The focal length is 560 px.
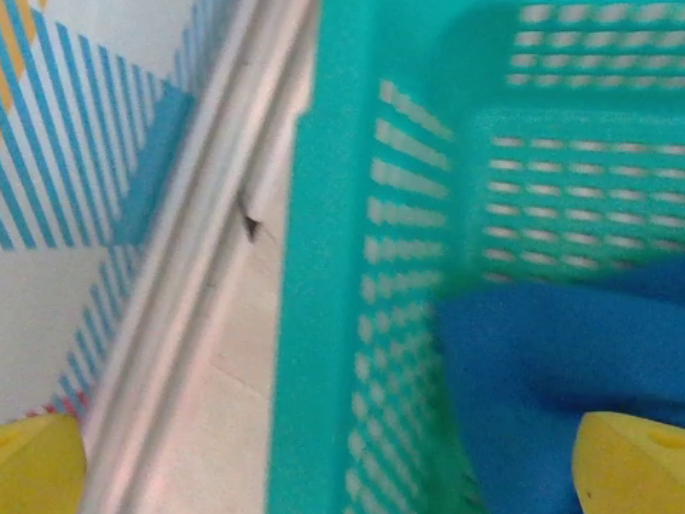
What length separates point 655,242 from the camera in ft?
0.702

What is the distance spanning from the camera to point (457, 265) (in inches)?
8.85

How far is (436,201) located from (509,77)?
5.3 centimetres

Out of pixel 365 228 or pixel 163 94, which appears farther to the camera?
pixel 163 94

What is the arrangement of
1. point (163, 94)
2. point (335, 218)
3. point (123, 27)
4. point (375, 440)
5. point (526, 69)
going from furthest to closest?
point (163, 94), point (123, 27), point (526, 69), point (375, 440), point (335, 218)

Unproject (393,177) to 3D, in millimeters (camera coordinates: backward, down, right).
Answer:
(-159, -23, 14)

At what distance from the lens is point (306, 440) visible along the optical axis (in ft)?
0.448

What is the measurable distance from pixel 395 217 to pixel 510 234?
8.0 centimetres

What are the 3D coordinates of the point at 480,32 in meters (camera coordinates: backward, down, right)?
(-0.180, -0.073, 0.045)

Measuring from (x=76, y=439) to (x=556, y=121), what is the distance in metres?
0.199

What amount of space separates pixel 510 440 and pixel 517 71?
12.6 centimetres

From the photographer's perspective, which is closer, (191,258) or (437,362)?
(437,362)

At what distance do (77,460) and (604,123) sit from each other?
0.685 ft

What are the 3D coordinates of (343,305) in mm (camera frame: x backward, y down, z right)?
(-136, 12, 0)

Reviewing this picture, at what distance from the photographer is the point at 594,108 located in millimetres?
216

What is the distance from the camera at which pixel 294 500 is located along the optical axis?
136mm

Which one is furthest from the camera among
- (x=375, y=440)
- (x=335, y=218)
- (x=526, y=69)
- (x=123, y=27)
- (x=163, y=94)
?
(x=163, y=94)

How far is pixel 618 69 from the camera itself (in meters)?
0.192

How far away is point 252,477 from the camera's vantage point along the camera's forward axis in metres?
0.253

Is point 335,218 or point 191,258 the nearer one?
point 335,218

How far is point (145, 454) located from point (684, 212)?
26.2 cm

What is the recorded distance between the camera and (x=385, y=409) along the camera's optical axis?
170 mm

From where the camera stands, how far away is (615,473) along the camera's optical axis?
8.4 centimetres
